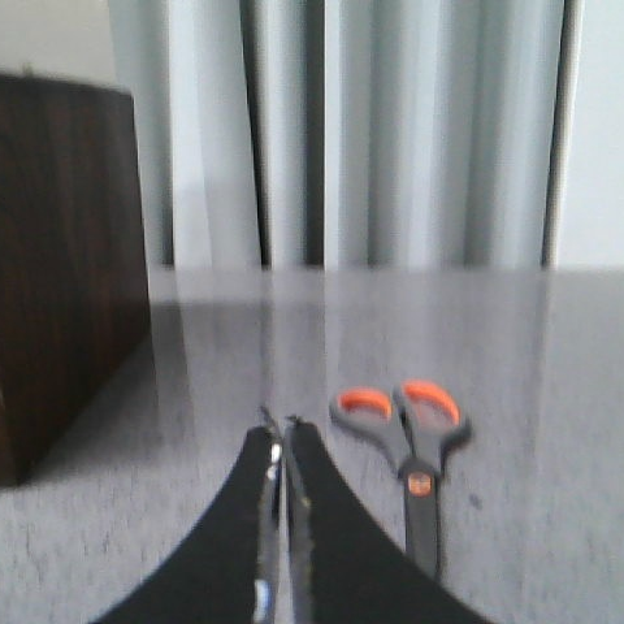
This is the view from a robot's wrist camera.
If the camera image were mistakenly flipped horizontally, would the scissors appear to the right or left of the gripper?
left
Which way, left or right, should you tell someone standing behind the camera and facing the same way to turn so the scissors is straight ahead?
right
